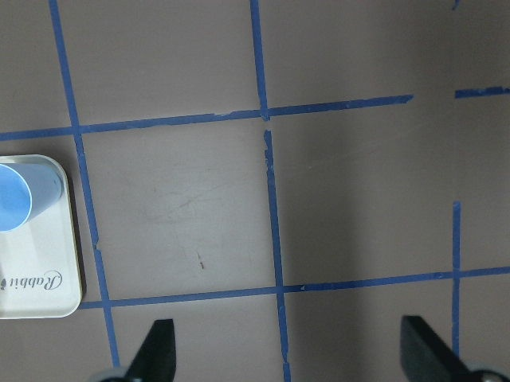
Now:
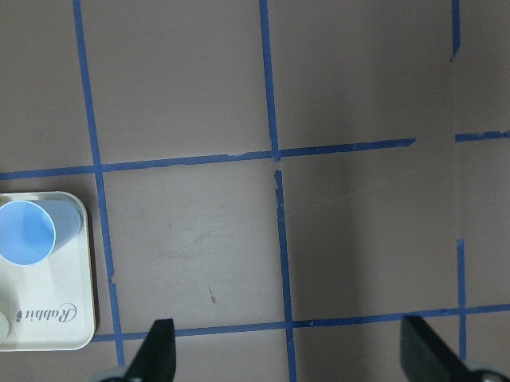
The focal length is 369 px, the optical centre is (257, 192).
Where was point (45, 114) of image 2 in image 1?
[17, 71]
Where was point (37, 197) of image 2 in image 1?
[13, 161]
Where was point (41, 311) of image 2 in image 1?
[25, 279]
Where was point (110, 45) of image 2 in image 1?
out of view
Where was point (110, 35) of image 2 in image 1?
out of view
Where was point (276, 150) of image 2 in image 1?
[265, 109]
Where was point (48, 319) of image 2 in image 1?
[33, 287]
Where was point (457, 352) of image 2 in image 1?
[450, 316]
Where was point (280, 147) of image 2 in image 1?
[269, 106]
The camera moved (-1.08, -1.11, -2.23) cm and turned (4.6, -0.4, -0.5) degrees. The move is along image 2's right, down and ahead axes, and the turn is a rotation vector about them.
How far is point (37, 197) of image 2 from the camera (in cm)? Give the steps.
Match in image 1: (13, 161)
Lens distortion: small
Without the rotation = (13, 161) rotated by (-4.6, 0.4, 0.5) degrees = (18, 189)
Disparity in x = 18 − 37 = -19 px
Pixels from centre = 18 − 257 = -239 px
Depth = (focal length × move right − pixels from centre × move ahead) ÷ disparity = (369 × (-1.08) − (-239) × (-2.23)) ÷ (-19) = (-398.52 − 532.97) ÷ (-19) = -931.49 ÷ (-19) = 49.0 cm
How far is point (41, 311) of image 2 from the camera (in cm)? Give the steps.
Match in image 1: (25, 279)
Lens distortion: small
Without the rotation = (25, 279) rotated by (-4.6, 0.4, 0.5) degrees = (23, 308)
Disparity in x = 23 − 41 = -18 px
Pixels from centre = 23 − 257 = -234 px
Depth = (focal length × move right − pixels from centre × move ahead) ÷ disparity = (369 × (-1.08) − (-234) × (-2.23)) ÷ (-18) = (-398.52 − 521.82) ÷ (-18) = -920.34 ÷ (-18) = 51.1 cm
